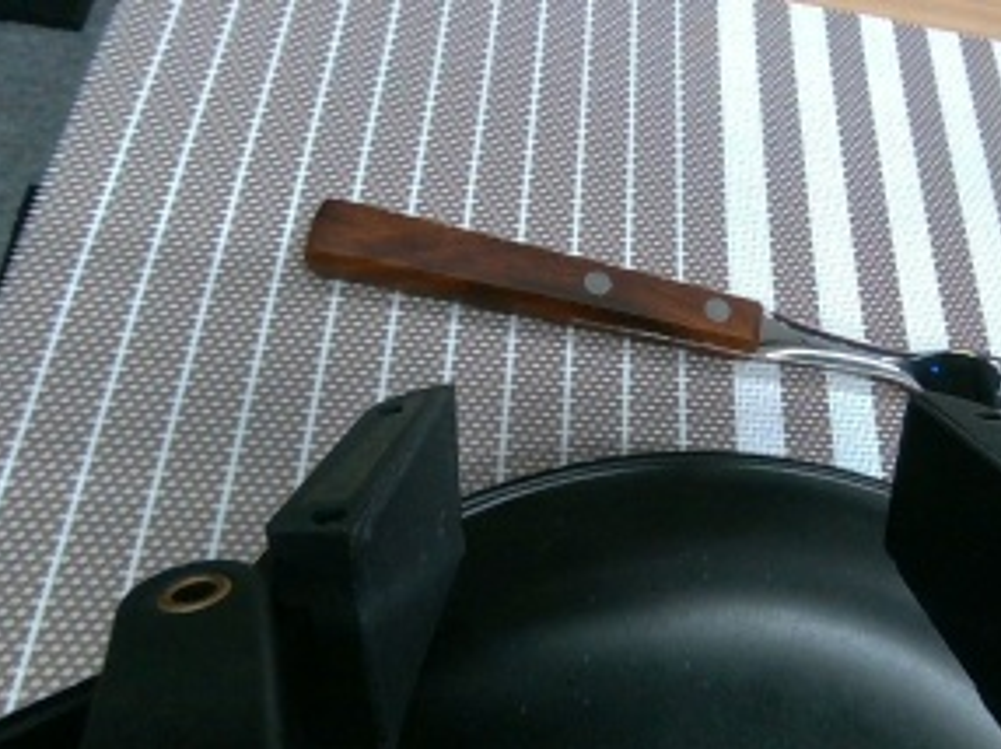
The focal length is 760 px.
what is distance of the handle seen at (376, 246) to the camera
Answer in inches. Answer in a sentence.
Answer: The camera is separated from the handle seen at (376, 246) by 6.2 in.
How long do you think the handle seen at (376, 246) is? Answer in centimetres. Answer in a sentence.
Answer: The longest measurement of the handle seen at (376, 246) is around 9.7 cm.
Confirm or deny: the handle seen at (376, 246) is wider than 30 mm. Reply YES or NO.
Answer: NO
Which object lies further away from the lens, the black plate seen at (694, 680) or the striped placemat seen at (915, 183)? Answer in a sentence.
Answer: Between the black plate seen at (694, 680) and the striped placemat seen at (915, 183), the object deeper in the scene is the striped placemat.
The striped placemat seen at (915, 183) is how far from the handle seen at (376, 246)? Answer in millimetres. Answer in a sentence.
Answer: The real-world distance between the handle seen at (376, 246) and the striped placemat seen at (915, 183) is approximately 143 mm.
